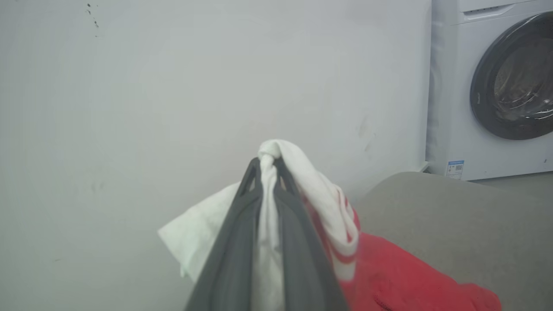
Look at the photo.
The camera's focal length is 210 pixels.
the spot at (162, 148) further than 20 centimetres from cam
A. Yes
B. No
A.
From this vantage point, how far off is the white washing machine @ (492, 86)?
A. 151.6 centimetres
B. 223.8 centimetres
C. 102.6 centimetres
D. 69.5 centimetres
D.
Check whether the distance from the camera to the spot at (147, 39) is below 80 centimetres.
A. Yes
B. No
A.
